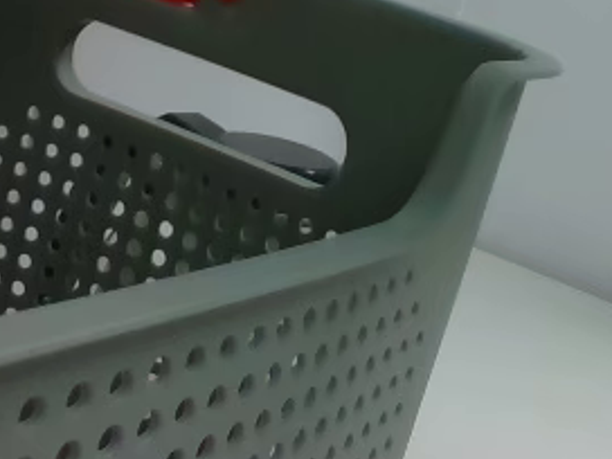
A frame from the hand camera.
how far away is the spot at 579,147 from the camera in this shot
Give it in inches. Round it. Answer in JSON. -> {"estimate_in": 34}
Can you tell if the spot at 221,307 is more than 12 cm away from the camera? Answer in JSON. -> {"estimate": true}
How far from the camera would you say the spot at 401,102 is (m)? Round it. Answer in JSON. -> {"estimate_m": 0.40}
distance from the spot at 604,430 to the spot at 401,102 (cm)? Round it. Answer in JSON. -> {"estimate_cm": 31}
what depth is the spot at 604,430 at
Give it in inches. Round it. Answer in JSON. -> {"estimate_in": 26}
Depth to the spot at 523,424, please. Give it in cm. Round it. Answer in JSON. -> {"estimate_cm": 63}
